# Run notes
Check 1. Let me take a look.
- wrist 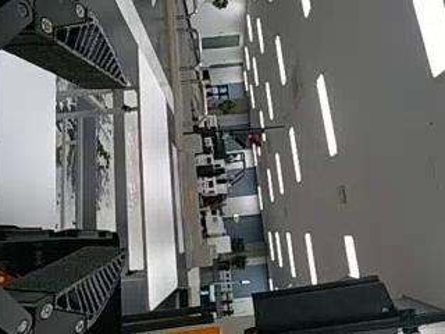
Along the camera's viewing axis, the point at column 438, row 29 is 2.05 m out.
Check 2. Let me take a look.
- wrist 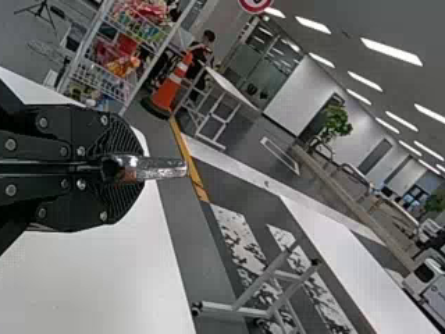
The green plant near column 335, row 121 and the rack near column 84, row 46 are 6.30 m apart.
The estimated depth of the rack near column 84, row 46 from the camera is 1.20 m.
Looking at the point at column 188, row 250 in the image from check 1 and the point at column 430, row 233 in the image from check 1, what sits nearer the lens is the point at column 430, row 233 in the image from check 1.
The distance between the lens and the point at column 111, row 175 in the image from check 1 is 2.87 m.
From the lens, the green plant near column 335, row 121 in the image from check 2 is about 6.67 m away.
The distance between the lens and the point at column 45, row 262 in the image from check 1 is 0.55 m.
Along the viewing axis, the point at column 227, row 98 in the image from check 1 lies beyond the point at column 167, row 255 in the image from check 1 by 7.62 m.
